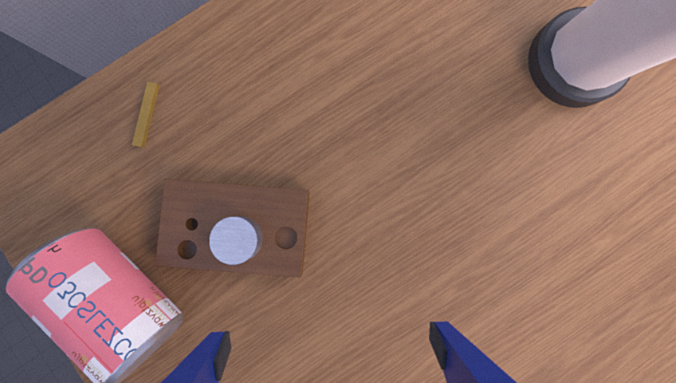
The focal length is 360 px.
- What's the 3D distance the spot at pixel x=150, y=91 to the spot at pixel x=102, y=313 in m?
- 0.196 m
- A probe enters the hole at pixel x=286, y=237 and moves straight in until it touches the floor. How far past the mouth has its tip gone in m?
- 0.006 m
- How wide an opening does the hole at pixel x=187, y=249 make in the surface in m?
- 0.017 m
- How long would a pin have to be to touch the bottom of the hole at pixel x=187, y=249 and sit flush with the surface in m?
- 0.011 m
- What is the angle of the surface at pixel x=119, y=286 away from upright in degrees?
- 33 degrees
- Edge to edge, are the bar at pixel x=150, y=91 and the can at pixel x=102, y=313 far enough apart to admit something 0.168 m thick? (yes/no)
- no
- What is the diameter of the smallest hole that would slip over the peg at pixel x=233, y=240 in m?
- 0.038 m
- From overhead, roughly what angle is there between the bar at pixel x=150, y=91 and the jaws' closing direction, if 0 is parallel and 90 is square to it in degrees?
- 76 degrees
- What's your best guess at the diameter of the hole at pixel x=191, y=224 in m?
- 0.011 m
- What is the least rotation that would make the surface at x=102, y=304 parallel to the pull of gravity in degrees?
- 58 degrees
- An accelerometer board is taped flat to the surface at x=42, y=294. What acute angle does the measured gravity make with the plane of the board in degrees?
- 88 degrees
